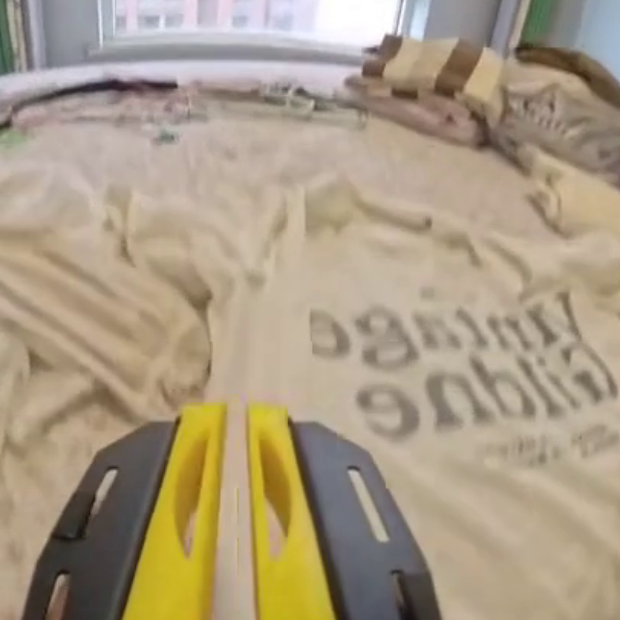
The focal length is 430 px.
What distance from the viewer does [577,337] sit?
1.572 feet

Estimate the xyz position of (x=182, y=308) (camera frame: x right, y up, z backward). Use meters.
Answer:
(-0.105, 0.003, -0.351)

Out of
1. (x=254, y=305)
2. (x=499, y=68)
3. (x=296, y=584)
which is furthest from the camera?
(x=499, y=68)

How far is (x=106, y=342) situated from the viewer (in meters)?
0.294

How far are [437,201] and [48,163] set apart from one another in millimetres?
681

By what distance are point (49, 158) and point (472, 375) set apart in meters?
0.776

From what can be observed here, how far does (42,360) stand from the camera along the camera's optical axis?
10.16 inches

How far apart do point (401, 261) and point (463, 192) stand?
0.360 metres

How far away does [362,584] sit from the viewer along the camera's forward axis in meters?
0.066

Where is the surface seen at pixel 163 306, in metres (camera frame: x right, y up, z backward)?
(-0.120, 0.005, -0.345)

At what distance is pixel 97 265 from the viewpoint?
343mm

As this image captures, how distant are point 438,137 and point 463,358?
0.868 meters

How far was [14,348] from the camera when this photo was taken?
247 mm

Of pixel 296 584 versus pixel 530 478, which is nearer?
pixel 296 584

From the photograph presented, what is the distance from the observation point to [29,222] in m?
0.336

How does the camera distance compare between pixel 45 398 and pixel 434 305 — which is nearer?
pixel 45 398

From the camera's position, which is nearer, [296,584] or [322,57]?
[296,584]

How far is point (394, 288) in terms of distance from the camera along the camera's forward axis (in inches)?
18.89

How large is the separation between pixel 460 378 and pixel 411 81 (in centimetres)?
95.6

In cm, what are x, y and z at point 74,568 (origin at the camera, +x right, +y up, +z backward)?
(-4.2, -4.5, -6.0)

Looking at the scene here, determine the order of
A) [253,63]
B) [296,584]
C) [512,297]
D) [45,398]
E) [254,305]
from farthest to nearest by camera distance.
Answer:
[253,63], [512,297], [254,305], [45,398], [296,584]

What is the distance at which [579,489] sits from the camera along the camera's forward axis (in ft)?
0.996

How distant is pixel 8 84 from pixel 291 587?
169.4 cm
